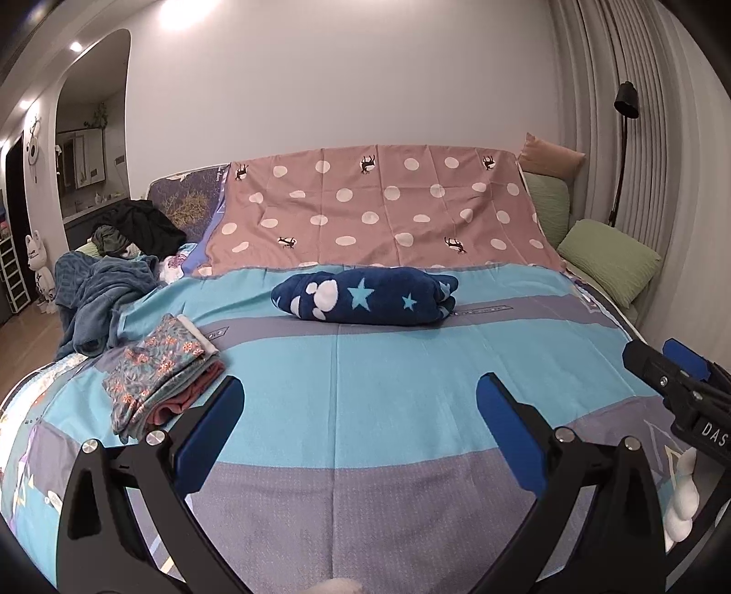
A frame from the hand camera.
> Give me the depth of the bare striped bed cover at <389, 366>. Report lengths in mm.
It's roughly 393 millimetres from the lens.
> Camera-to-spot at <497, 199> range? Report lengths in mm.
About 1118 millimetres.
> which one is more distant the navy star garment at <366, 297> or the spot at <163, 184>
That would be the spot at <163, 184>.
> How far apart are the spot at <365, 120> and the navy star garment at <366, 297> in real space, point to point? Report lengths in mm.
1076 millimetres or so.
> Camera distance of the spot at <294, 531>? Report lengths in mm.
That's 182 millimetres.
> Estimate the distance between the camera and the spot at <333, 200>. Report lengths in mm.
1124 millimetres, roughly.
